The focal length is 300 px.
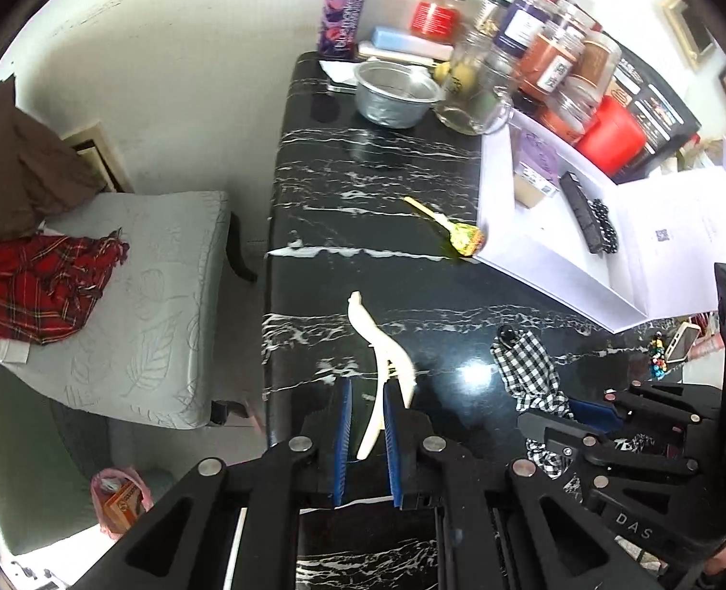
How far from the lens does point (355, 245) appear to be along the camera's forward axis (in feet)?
0.757

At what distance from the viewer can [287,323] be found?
0.653 ft

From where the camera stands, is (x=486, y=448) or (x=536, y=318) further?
(x=536, y=318)

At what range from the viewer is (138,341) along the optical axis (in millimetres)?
411

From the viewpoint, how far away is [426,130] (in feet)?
1.014

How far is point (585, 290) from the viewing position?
22.3 cm

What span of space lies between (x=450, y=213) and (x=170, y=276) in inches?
19.28

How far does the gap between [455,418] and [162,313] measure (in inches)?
19.61

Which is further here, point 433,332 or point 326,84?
point 326,84

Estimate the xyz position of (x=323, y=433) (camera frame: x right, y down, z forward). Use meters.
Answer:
(-0.012, 0.042, 0.082)

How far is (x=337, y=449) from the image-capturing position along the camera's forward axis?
7.6cm

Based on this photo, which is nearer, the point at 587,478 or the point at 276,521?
the point at 276,521

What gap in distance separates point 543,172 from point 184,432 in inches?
41.65

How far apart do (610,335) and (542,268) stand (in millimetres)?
163

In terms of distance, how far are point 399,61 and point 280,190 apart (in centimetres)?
31.2

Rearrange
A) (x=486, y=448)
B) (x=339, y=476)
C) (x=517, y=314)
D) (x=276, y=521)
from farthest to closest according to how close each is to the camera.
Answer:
(x=517, y=314) > (x=486, y=448) > (x=339, y=476) > (x=276, y=521)

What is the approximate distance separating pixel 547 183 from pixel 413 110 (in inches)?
6.07

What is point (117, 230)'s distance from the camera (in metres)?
0.461

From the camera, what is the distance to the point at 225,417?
0.555 meters

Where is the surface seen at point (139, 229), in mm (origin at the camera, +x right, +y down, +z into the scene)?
(-470, -145, 480)

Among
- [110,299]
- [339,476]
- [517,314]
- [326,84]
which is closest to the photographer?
[339,476]

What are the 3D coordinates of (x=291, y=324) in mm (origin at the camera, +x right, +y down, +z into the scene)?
(-50, 20, 199)

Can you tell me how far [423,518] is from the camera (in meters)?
0.164
